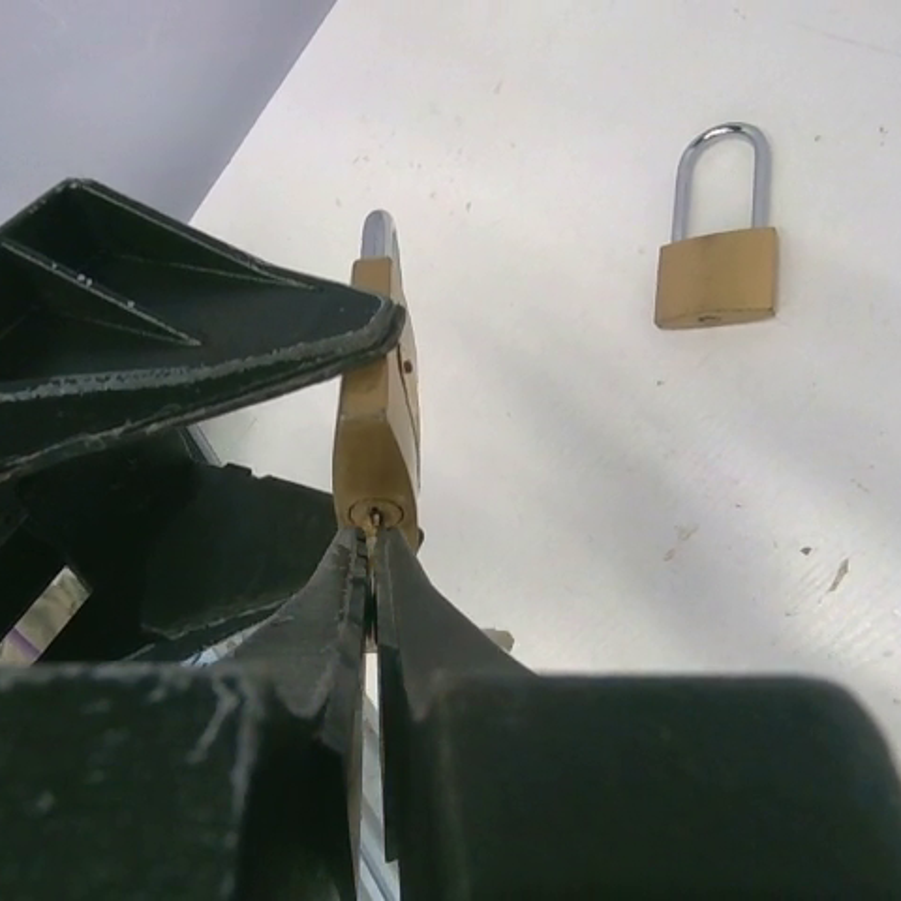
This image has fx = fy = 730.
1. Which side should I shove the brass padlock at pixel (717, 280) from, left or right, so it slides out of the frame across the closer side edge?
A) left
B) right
A) left
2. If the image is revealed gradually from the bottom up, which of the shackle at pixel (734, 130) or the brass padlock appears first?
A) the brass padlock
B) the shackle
A) the brass padlock
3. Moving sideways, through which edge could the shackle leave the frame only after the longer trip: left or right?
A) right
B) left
B) left
